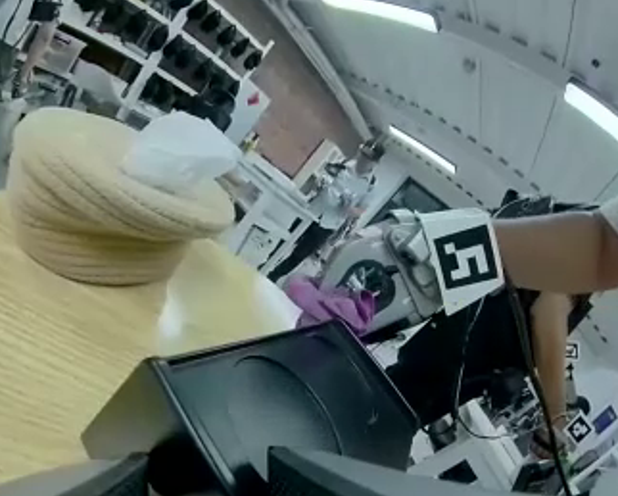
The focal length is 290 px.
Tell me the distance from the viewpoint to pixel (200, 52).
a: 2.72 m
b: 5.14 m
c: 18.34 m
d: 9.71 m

a

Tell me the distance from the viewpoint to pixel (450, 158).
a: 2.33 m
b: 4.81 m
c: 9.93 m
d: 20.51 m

b

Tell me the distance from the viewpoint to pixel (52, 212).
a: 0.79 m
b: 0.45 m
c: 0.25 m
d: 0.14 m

d

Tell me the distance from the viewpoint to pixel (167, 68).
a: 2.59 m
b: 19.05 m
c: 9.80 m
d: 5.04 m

a

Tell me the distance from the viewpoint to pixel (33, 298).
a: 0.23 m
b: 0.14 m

b

